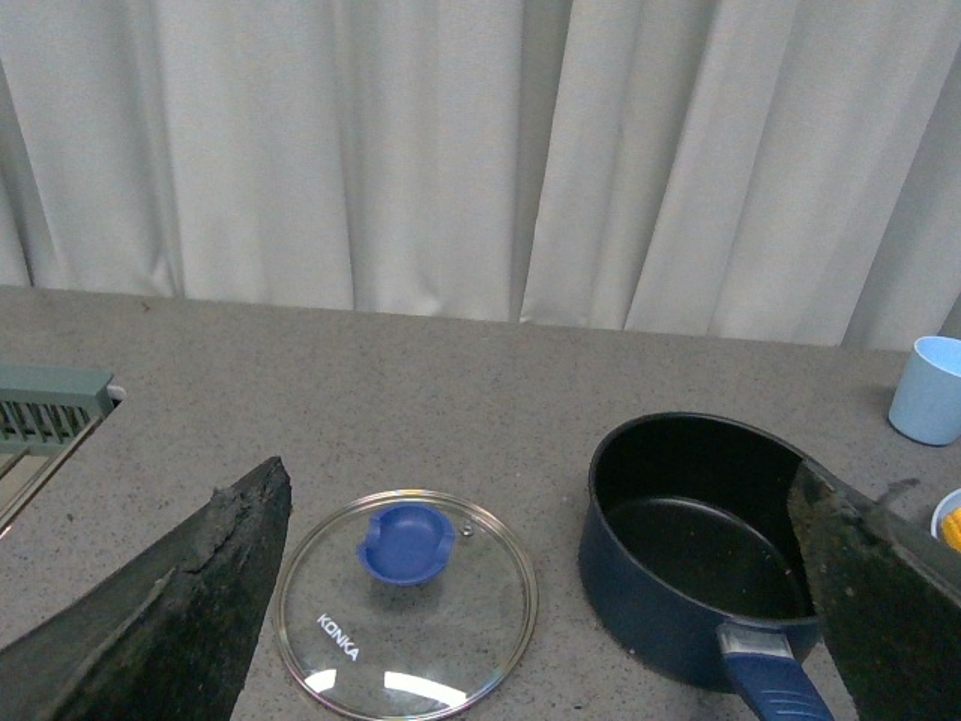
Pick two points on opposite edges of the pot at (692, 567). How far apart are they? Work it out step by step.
True size ~ 17.7 cm
Opposite edges: (680, 413), (710, 688)
Size in pixels = sqrt((710 - 680)**2 + (688 - 413)**2) = 277 px
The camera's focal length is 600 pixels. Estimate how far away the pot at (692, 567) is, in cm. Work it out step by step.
Depth = focal length * true size / size in pixels = 600 * 17.7 / 277 = 38.3 cm
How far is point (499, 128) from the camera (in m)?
0.587
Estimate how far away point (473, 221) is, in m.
0.645
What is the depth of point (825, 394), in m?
0.635
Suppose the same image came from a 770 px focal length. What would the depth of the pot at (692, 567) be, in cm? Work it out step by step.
Depth = focal length * true size / size in pixels = 770 * 17.7 / 277 = 49.2 cm
